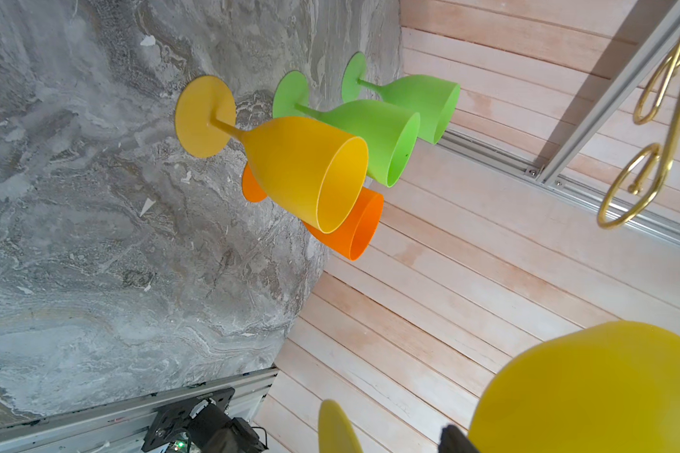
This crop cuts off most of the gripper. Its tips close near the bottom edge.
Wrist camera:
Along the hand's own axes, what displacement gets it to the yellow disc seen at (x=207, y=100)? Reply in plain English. About 12.5 centimeters to the left, 7.5 centimeters up and 27.8 centimeters forward.
